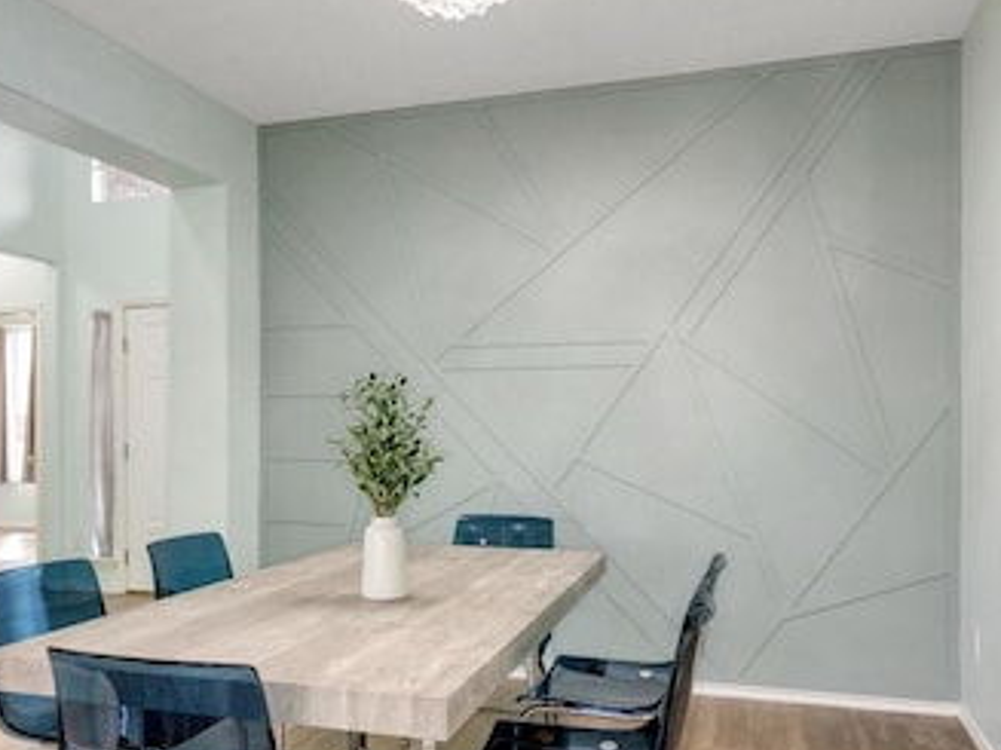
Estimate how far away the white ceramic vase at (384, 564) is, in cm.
258.6
